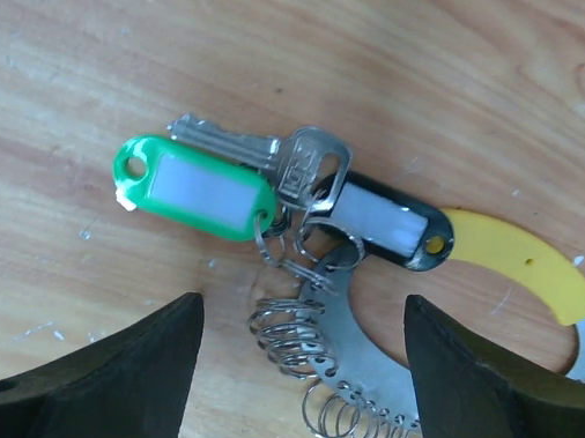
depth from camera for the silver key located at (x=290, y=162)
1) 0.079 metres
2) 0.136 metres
2
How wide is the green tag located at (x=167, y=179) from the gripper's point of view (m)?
0.022 metres
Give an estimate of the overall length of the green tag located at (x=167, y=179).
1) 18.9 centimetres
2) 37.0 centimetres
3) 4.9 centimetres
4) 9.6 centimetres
3
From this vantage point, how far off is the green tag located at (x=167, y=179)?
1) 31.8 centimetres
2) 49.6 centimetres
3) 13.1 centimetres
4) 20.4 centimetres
3
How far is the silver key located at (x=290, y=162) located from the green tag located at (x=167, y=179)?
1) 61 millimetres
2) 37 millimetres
2
